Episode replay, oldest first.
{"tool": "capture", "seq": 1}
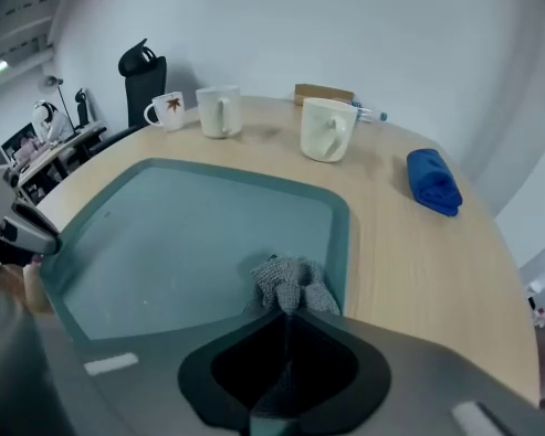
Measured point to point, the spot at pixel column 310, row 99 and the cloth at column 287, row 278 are 27 centimetres apart.
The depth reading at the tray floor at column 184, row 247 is 15 centimetres.
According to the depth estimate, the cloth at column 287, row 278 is 12 centimetres from the camera.
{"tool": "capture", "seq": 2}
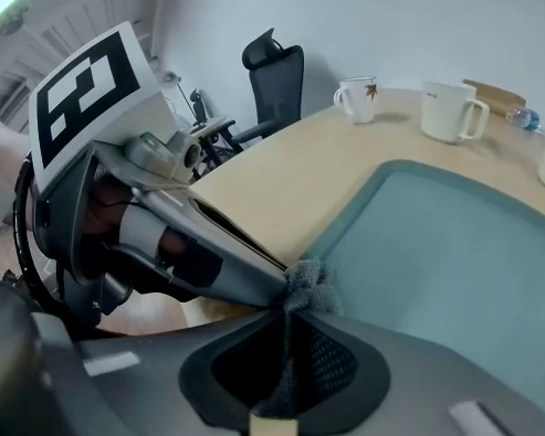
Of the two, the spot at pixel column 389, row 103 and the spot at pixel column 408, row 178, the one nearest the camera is the spot at pixel column 408, row 178.
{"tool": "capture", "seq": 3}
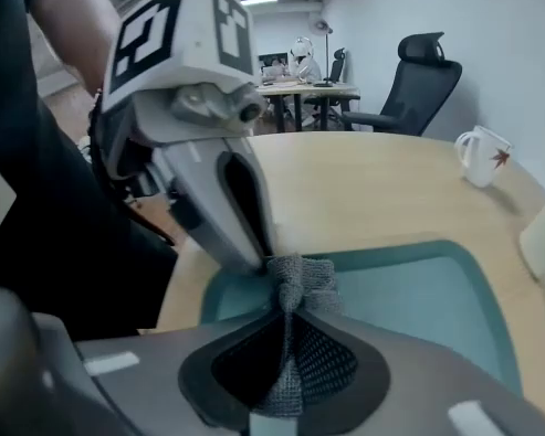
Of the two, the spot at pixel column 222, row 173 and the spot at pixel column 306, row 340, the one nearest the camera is the spot at pixel column 306, row 340.
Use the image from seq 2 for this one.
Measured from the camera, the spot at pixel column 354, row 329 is 6 centimetres away.
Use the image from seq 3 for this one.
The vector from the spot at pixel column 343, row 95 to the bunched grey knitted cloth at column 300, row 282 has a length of 125 centimetres.
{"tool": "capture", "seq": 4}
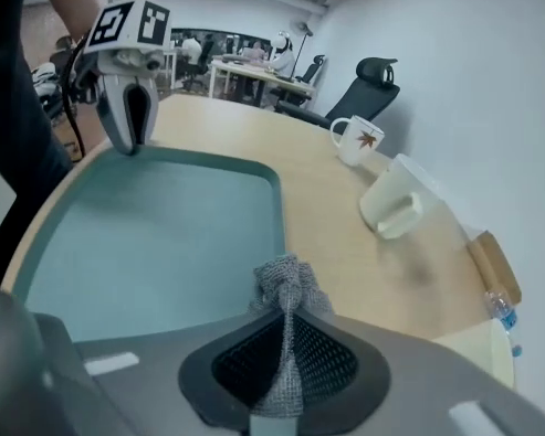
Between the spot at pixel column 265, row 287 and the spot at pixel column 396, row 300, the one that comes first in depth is the spot at pixel column 265, row 287.
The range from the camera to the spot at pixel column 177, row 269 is 12 centimetres.
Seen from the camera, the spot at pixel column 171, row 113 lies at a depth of 30 centimetres.
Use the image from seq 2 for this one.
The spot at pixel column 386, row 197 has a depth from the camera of 15 centimetres.
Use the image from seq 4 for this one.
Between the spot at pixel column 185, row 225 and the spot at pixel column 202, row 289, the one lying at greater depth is the spot at pixel column 185, row 225.
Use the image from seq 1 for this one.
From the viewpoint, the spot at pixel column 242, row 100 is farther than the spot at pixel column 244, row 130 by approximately 29 centimetres.
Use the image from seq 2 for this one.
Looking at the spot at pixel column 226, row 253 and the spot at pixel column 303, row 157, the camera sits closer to the spot at pixel column 226, row 253.
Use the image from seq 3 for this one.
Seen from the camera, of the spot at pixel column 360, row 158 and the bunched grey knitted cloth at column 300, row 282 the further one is the spot at pixel column 360, row 158.
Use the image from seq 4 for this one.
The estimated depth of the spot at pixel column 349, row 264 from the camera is 17 centimetres.
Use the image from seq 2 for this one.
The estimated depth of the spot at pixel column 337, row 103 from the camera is 29 centimetres.
